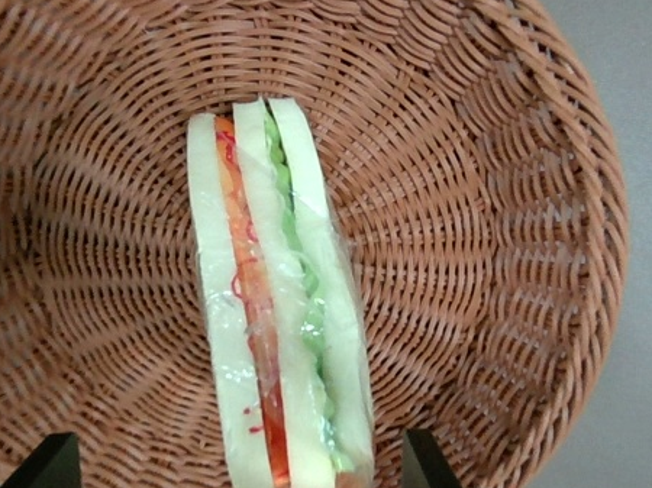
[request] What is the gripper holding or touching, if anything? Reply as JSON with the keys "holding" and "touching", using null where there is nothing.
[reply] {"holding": null, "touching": null}
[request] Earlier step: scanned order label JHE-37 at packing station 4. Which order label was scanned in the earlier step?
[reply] The order label scanned was JHE-37.
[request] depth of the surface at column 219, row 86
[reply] It's roughly 0.242 m from the lens.
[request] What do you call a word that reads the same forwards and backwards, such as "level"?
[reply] A word that reads the same in both directions is called a palindrome.
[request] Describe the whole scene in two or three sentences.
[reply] A woven basket fills most of the view, with a plain grey surface showing on the right. Inside it is a wrapped sandwich with pale bread and layers of orange-red and green filling. The dark tips of an open gripper are visible at the bottom on either side of the sandwich.
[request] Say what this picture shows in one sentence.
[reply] A sandwich in clear wrapping lies in a round, reddish-brown woven basket, with two dark gripper fingers at the bottom edge of the view.
